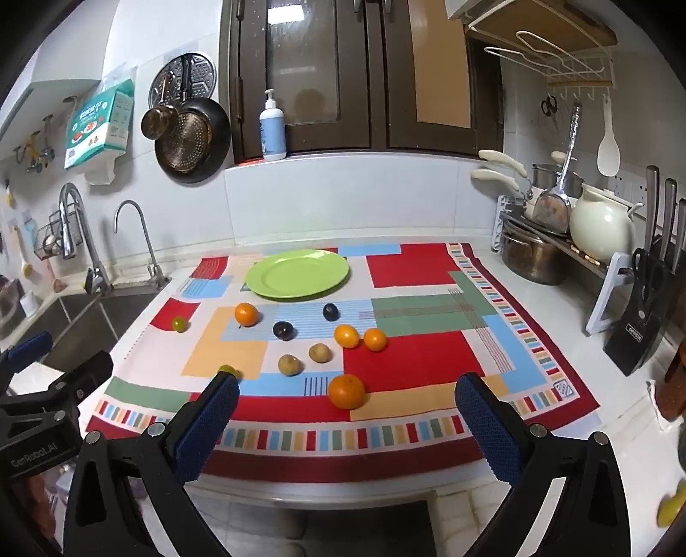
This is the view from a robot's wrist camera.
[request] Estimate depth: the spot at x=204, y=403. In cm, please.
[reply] 7.8 cm
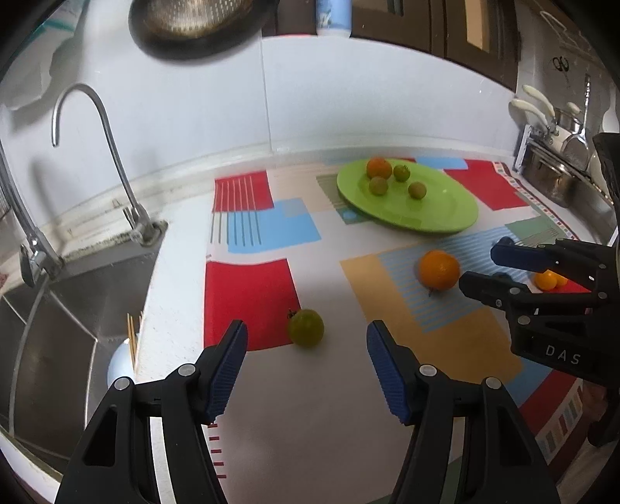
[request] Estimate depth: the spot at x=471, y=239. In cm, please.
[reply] 25.6 cm
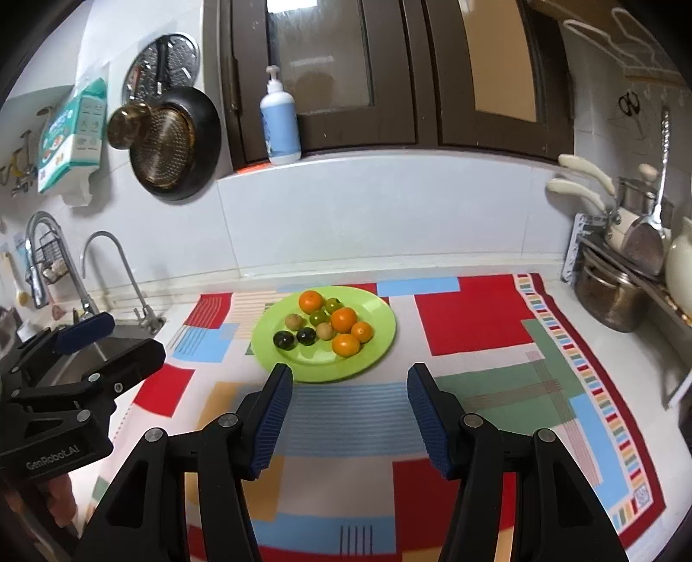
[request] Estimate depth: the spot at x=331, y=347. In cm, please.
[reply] 37.4 cm
